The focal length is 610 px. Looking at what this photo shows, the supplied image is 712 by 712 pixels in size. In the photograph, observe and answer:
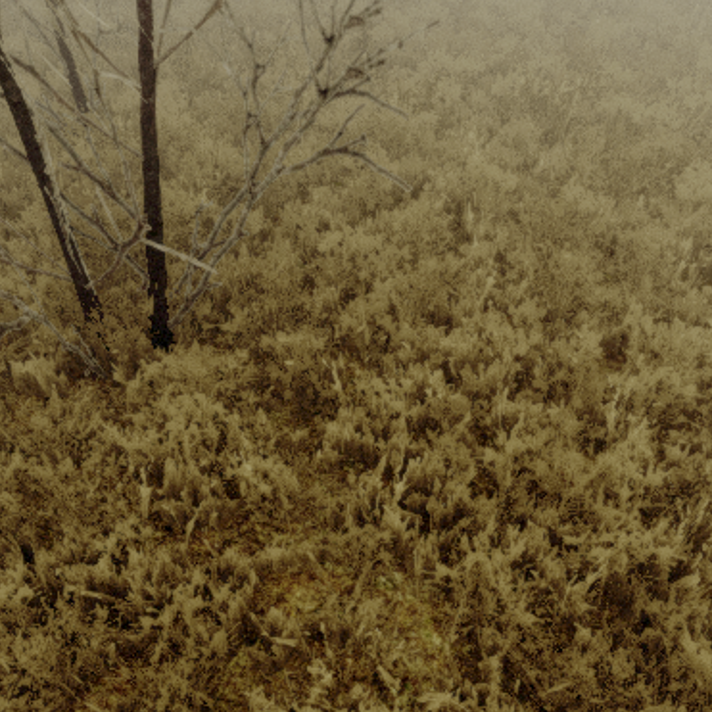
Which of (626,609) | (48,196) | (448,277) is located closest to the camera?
(626,609)

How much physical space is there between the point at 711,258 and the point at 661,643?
4173 millimetres

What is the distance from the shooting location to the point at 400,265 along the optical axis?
5.53m

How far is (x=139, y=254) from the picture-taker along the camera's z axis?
5.81 metres

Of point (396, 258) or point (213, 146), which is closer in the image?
point (396, 258)

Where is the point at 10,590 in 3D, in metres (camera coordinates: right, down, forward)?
(-1.78, 1.21, 3.01)

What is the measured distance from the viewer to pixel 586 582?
3.43 metres

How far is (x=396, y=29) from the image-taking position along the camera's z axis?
11.2m

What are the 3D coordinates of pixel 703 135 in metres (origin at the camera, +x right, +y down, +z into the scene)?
(4.43, -2.79, 8.30)

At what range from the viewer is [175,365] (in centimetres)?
437

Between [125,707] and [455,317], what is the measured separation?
3.63 meters

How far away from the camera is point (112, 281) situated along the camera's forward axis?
5.80 metres

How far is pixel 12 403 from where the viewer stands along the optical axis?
4660 millimetres

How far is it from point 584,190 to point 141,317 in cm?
442

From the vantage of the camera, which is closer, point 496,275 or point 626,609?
point 626,609

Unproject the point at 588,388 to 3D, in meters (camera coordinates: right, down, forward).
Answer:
(1.58, 0.24, 4.27)

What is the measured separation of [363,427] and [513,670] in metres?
1.72

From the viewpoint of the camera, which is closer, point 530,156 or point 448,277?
point 448,277

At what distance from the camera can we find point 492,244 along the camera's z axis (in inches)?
232

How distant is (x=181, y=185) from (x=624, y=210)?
4.62 meters

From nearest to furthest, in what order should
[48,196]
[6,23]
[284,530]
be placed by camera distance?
1. [284,530]
2. [48,196]
3. [6,23]

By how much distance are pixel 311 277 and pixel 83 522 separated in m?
3.09

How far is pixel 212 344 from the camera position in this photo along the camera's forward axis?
527 cm
